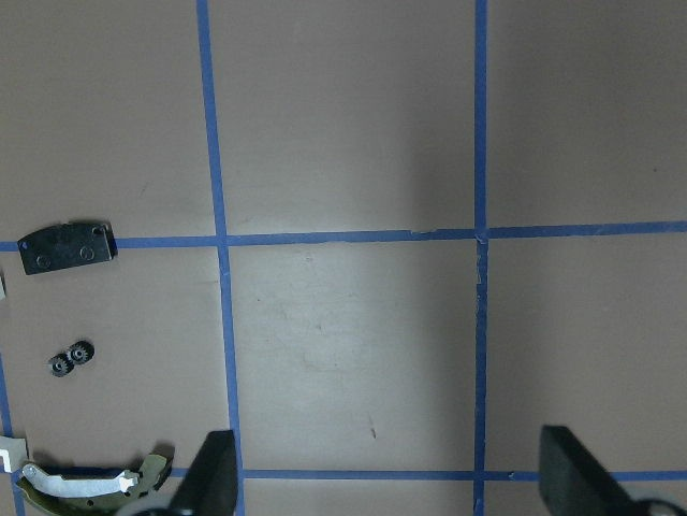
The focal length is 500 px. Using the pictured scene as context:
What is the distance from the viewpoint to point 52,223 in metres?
0.466

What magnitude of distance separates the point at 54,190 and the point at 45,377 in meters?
0.190

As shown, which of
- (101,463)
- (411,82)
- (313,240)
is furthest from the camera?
(101,463)

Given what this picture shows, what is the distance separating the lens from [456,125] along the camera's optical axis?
0.432 m

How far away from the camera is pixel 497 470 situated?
0.509 meters

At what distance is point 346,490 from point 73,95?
459mm

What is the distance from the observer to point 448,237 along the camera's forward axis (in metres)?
0.456

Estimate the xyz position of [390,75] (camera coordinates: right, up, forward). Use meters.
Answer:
(0.032, 0.155, 0.424)

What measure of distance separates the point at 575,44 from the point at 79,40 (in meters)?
0.417

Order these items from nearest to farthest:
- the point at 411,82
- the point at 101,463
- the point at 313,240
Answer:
the point at 411,82, the point at 313,240, the point at 101,463

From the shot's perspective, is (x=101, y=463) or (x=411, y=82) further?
(x=101, y=463)

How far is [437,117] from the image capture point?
1.414ft

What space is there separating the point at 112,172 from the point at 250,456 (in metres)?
0.308

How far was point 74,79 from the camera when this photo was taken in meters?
0.434

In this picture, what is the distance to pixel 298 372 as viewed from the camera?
1.612 ft

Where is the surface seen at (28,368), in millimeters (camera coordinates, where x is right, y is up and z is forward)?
(-325, -109, 501)

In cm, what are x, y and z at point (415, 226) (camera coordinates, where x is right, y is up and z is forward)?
(5.7, 3.0, 45.5)

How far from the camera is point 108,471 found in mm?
519

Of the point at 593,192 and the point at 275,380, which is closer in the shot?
the point at 593,192

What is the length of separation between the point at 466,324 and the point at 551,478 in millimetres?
350

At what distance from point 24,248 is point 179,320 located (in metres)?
0.156

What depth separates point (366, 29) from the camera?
0.417 metres
